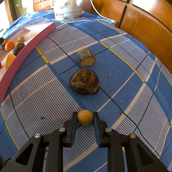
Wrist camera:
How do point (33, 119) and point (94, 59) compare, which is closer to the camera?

point (33, 119)

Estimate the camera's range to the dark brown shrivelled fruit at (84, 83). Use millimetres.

122

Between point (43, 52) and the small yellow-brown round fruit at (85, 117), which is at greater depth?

point (43, 52)

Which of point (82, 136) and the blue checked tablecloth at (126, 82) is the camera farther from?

blue checked tablecloth at (126, 82)

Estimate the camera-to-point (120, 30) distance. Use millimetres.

287

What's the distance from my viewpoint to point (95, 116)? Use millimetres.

101

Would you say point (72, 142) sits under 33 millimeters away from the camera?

no

